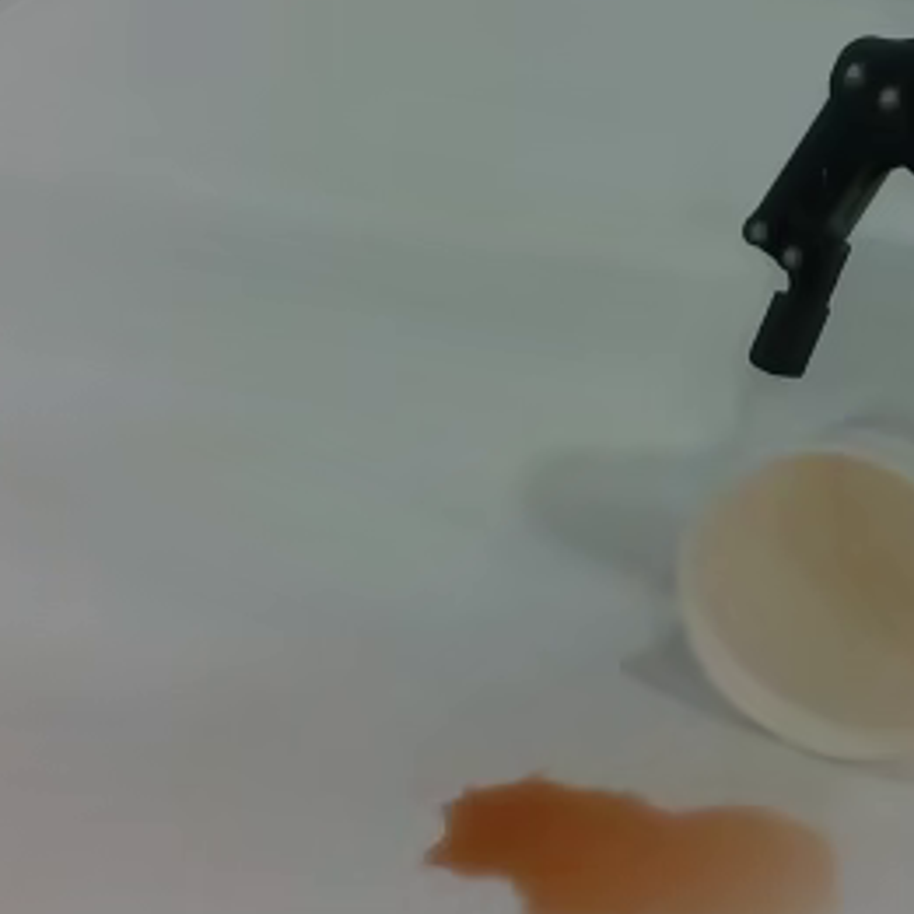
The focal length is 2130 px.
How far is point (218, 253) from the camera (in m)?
0.653
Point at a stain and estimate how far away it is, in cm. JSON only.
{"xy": [607, 863], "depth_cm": 42.9}
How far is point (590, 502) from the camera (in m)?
0.549
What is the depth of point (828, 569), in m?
0.497
